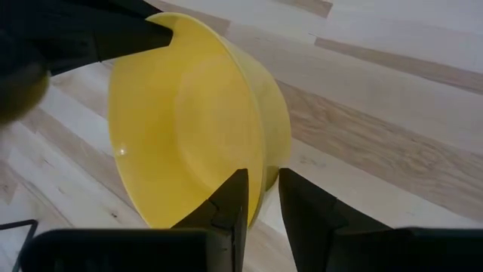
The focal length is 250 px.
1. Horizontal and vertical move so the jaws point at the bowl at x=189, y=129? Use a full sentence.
To face the bowl at x=189, y=129 head-on, the hand should translate 4.8 cm left and 0.4 cm up.
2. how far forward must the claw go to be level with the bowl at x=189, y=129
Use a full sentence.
Projected onto the approach axis, the distance from the fingertips to the bowl at x=189, y=129 comes to 6.3 cm.
